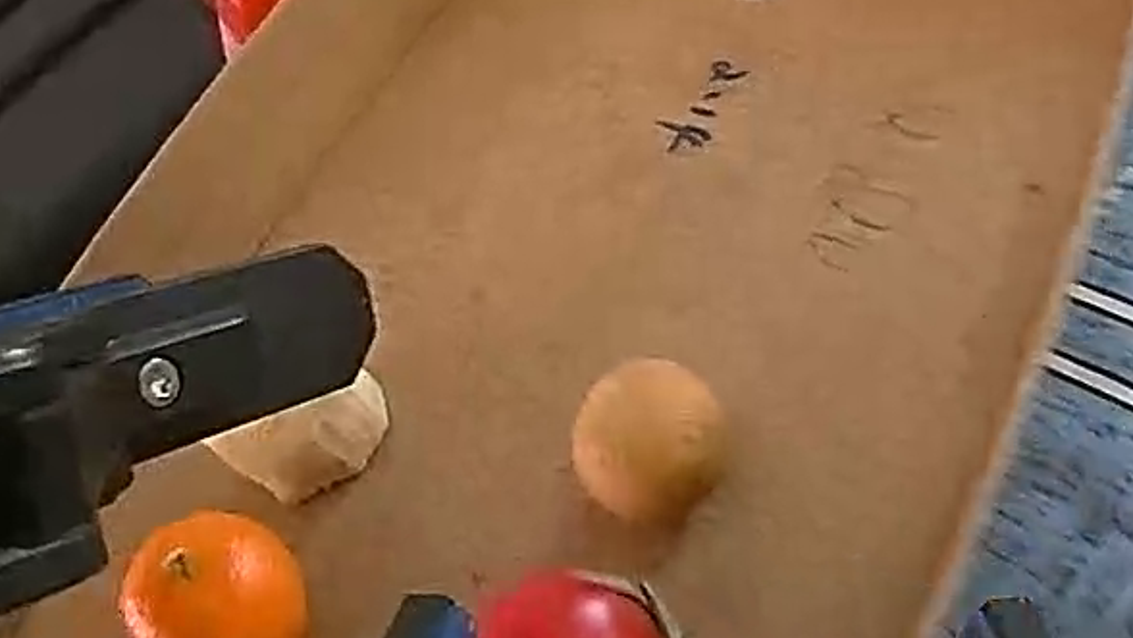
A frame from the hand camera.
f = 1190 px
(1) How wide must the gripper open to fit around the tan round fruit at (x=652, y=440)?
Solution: Roughly 2.5 centimeters.
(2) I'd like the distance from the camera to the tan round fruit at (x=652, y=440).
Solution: Roughly 18.8 centimeters.
